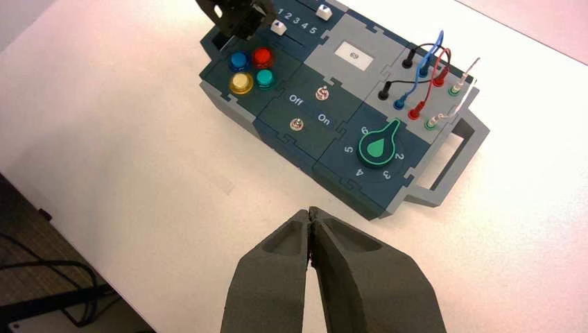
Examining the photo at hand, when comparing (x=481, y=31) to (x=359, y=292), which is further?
(x=481, y=31)

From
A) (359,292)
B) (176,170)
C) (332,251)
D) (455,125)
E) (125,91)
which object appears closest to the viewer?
(359,292)

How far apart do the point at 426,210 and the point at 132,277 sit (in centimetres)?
44.9

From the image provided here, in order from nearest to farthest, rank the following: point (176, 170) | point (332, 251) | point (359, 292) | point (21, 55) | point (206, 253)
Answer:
point (359, 292)
point (332, 251)
point (206, 253)
point (176, 170)
point (21, 55)

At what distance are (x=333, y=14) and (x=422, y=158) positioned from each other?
237 mm

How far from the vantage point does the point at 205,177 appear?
1.546 feet

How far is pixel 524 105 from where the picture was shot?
448 mm

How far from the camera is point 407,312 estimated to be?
0.070 m

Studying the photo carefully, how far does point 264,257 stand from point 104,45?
2.095 ft

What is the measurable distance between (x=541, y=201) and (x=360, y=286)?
0.481m

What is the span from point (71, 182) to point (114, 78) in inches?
7.83

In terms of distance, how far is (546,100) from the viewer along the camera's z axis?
44.6 cm

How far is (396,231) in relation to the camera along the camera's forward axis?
0.422 metres

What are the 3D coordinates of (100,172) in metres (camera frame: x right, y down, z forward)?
(-0.317, 0.007, 0.492)

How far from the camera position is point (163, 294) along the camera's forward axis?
17.06 inches

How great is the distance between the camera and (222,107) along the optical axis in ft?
1.443

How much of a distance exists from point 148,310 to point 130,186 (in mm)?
194

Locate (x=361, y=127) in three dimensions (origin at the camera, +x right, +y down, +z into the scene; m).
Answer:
(0.091, -0.052, 0.374)

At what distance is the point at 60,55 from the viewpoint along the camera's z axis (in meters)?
0.560

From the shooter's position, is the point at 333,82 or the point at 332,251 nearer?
the point at 332,251

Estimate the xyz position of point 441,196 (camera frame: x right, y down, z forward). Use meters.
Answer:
(0.178, 0.034, 0.345)

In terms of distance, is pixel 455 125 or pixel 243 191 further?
pixel 243 191

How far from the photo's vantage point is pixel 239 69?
0.408 metres
